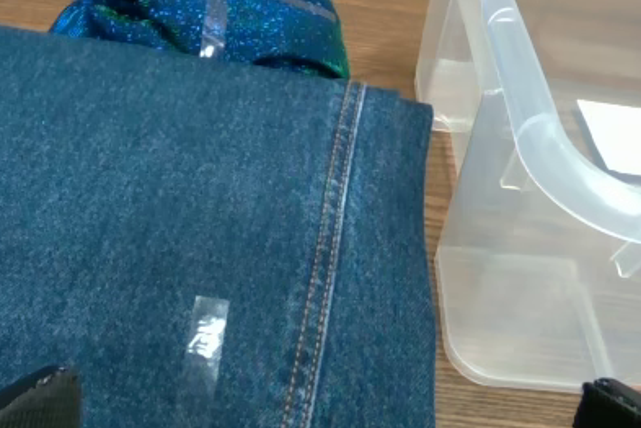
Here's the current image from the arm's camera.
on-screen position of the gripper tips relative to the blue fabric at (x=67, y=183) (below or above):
below
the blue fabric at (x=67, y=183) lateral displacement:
99 millimetres to the left
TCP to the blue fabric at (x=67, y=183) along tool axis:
110 millimetres
